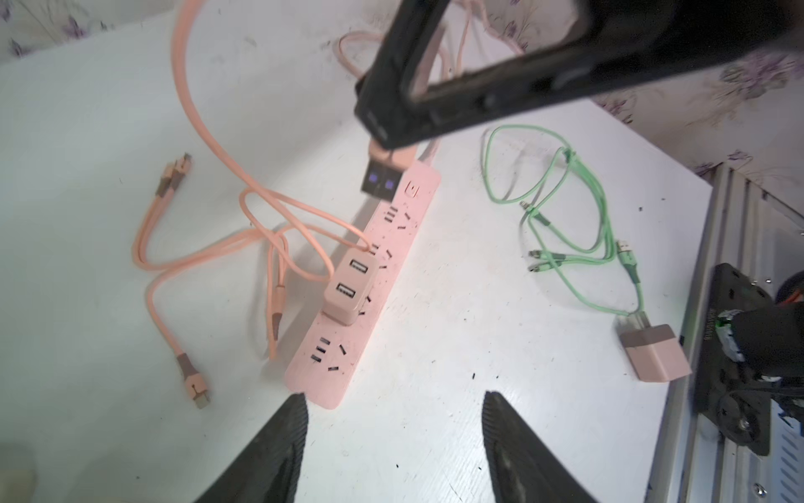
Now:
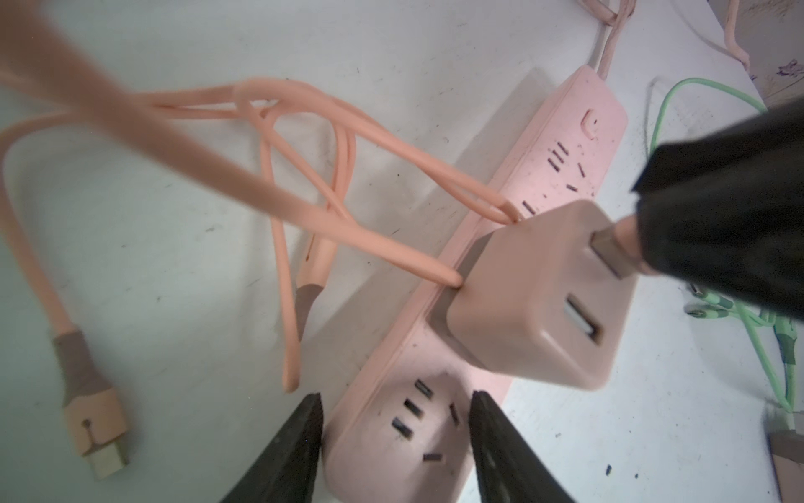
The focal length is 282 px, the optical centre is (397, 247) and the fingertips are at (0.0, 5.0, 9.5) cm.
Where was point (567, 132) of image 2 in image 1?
[395, 199]
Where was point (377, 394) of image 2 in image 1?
[302, 346]
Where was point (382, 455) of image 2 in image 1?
[308, 370]
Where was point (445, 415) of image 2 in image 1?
[337, 350]
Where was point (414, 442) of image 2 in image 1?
[322, 363]
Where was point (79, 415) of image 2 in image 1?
[190, 383]
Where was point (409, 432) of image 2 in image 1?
[319, 359]
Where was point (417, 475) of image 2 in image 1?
[326, 376]
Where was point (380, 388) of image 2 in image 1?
[303, 344]
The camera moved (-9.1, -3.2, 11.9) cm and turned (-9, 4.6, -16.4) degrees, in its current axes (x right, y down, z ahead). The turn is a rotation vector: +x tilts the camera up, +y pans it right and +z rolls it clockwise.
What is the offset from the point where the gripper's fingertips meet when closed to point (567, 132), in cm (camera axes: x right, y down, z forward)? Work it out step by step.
Same point in image 1: (395, 199)
Lens distortion: small
Corrected for the turn = (395, 199) rotated by (9, -4.6, 16.4) degrees = (393, 150)
Disparity in x = 393 - 567 = -174 px
Pixels from centre = 393 - 397 = -4 px
Depth = (focal length × move right - pixels from centre × move ahead) / disparity = (282 × (-9.1) - (-4) × 11.9) / (-174) = (-2566.2 - (-47.6)) / (-174) = -2518.6 / (-174) = 14.5 cm
Right of the camera ≈ 8.7 cm
Down from the camera ≈ -5.5 cm
From the fingertips = (right, down, depth) - fingertips = (8.7, -5.5, 14.5) - (0.0, 5.0, 9.5) = (8.7, -10.5, 5.0) cm
Between the fingers? no
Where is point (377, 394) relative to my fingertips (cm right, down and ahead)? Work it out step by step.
Same point in image 1: (302, 346)
Lens distortion: small
Corrected for the turn = (302, 346) rotated by (9, -4.6, 16.4) degrees = (262, 268)
Disparity in y = 268 - 394 = -126 px
Pixels from centre = 268 - 247 = 21 px
Depth = (focal length × move down - pixels from centre × move ahead) / disparity = (282 × (-3.2) - 21 × 11.9) / (-126) = (-902.4 - 249.9) / (-126) = -1152.3 / (-126) = 9.1 cm
Right of the camera ≈ -0.7 cm
Down from the camera ≈ 4.4 cm
From the fingertips = (right, down, depth) - fingertips = (-0.7, 4.4, 9.1) - (0.0, 5.0, 9.5) = (-0.7, -0.6, -0.4) cm
Between the fingers? yes
